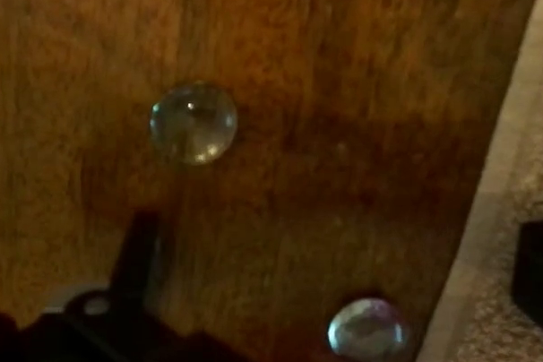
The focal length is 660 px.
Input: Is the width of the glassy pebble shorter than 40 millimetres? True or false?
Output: True
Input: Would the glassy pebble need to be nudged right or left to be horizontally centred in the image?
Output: Left
